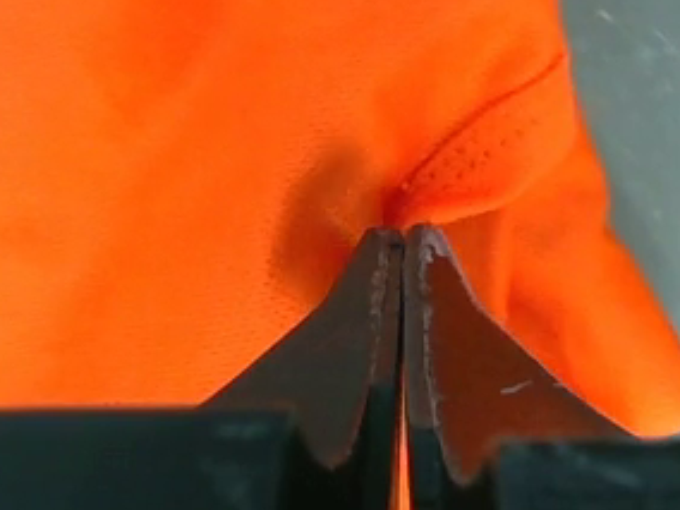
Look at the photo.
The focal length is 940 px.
Range to the orange t-shirt at pixel 99,56?
A: 175 millimetres
B: 111 millimetres
A
The spot at pixel 671,389 closer than 400 millimetres to the lens?
A: Yes
B: No
A
What's the distance from my viewpoint to the spot at pixel 211,8?
A: 730 millimetres
B: 351 millimetres
C: 169 millimetres
D: 81 millimetres
C
Distance of the spot at pixel 37,89 from the lens?
A: 83 millimetres
B: 178 millimetres
C: 39 millimetres
D: 382 millimetres
B
i need the depth for the spot at pixel 221,195
A: 178 millimetres
B: 52 millimetres
C: 96 millimetres
D: 330 millimetres
A
Estimate, in the real 3D scene, the distance from the spot at pixel 17,329 to the orange t-shirt at pixel 99,56.
A: 28 millimetres
B: 123 millimetres
C: 262 millimetres
D: 58 millimetres
D
distance from camera to the spot at pixel 17,329?
A: 194 millimetres
B: 419 millimetres
C: 90 millimetres
D: 903 millimetres
A
How far off is the spot at pixel 614,135 from whoever took this picture?
A: 20 millimetres
B: 194 millimetres
C: 91 millimetres
D: 43 millimetres
B
